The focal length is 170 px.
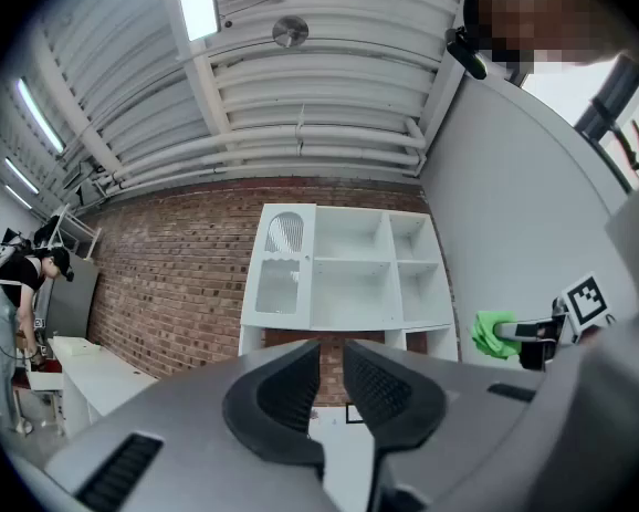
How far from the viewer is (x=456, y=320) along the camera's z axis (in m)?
0.94

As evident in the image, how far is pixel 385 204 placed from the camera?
136.6 cm

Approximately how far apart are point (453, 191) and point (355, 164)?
2.809ft

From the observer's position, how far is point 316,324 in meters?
0.90

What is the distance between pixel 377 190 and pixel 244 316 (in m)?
1.44

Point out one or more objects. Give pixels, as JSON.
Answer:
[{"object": "cloth", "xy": [491, 334]}]

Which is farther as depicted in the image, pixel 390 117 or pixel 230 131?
pixel 230 131

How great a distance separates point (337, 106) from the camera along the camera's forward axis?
1181mm

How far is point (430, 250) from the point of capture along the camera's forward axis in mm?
879

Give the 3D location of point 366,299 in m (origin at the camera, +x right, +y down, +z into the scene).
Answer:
(0.279, 0.259, 0.955)

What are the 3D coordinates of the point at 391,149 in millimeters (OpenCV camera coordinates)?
(665, -1000, 1326)

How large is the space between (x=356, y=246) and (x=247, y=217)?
91.0 centimetres

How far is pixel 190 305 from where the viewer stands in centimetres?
101.8

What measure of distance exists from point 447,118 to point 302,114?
4.142 ft

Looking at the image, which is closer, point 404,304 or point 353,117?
point 404,304

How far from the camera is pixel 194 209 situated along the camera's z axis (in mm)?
1385

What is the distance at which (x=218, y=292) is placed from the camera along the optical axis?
1.06 m

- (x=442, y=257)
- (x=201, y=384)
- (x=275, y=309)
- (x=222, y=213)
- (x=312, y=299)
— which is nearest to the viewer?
(x=201, y=384)
